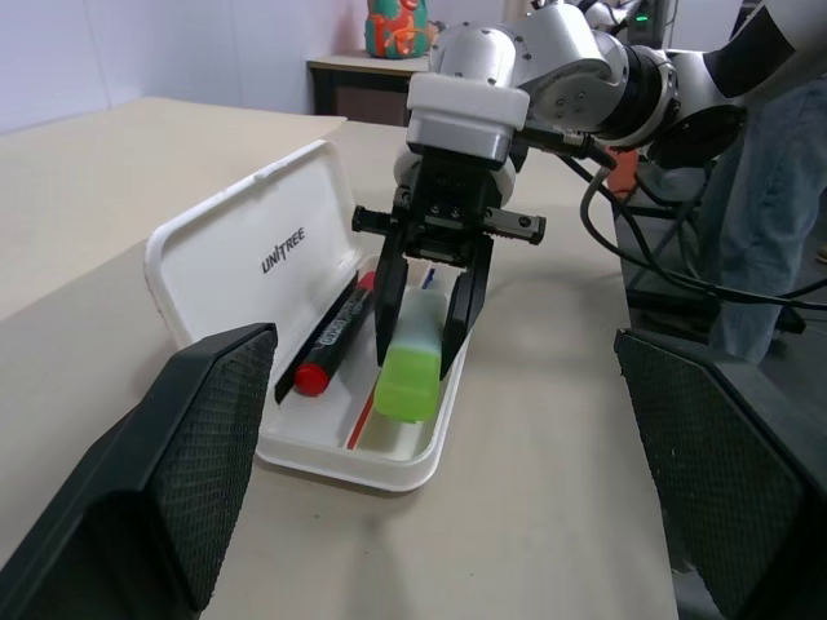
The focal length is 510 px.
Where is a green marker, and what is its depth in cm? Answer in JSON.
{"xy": [410, 358], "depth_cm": 22.9}
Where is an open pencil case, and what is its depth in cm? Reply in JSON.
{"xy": [265, 258], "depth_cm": 23.8}
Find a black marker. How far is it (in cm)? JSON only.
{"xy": [331, 341], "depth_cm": 25.2}
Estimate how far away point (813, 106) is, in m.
0.912
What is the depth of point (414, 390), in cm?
21.9
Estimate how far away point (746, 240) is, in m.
1.046
